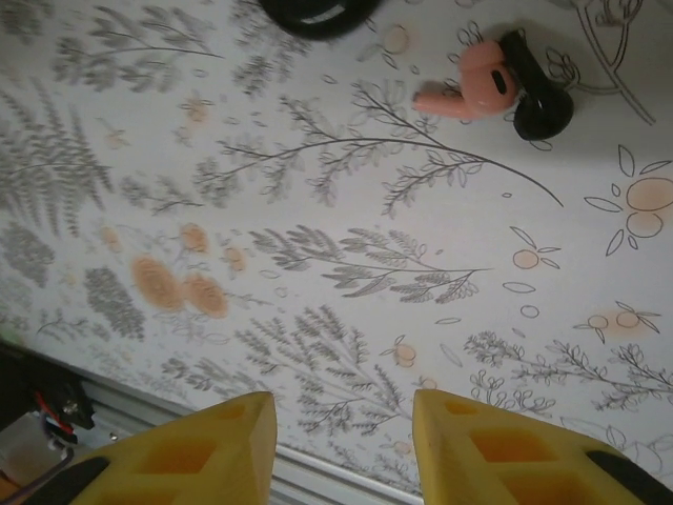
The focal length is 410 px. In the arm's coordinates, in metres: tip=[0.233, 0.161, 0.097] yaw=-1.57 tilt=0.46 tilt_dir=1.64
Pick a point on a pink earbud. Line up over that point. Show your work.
Pink earbud: at (487, 83)
Where the gripper would land: (438, 250)
Error right in the image ≈ 0.012 m
Error up in the image ≈ 0.063 m
Image right, in the arm's axes = (cos(yaw), sin(yaw)) = (cos(-1.57), sin(-1.57)) = (0.001, -1.000)
Image up, in the arm's axes = (-sin(yaw), cos(yaw)) = (1.000, 0.001)
Move = error right × image right + error up × image up = 0.012 × (0.001, -1.000) + 0.063 × (1.000, 0.001) = (0.063, -0.012) m
New position = tip + move = (0.233, 0.161) + (0.063, -0.012) = (0.296, 0.149) m
Distance to move = √(0.063² + (-0.012)²) = 0.064 m
Lined up already (within 0.02 m)? 0.064 ≥ 0.02, so no
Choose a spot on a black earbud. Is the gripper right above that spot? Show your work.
Black earbud: at (543, 115)
Where the gripper would land: (438, 250)
Error right in the image ≈ 0.028 m
Error up in the image ≈ 0.055 m
Image right, in the arm's axes = (cos(yaw), sin(yaw)) = (cos(-1.57), sin(-1.57)) = (0.001, -1.000)
Image up, in the arm's axes = (-sin(yaw), cos(yaw)) = (1.000, 0.001)
Move = error right × image right + error up × image up = 0.028 × (0.001, -1.000) + 0.055 × (1.000, 0.001) = (0.055, -0.028) m
New position = tip + move = (0.233, 0.161) + (0.055, -0.028) = (0.288, 0.133) m
Distance to move = √(0.055² + (-0.028)²) = 0.062 m
Lined up (within 0.02 m)? 0.062 ≥ 0.02, so no
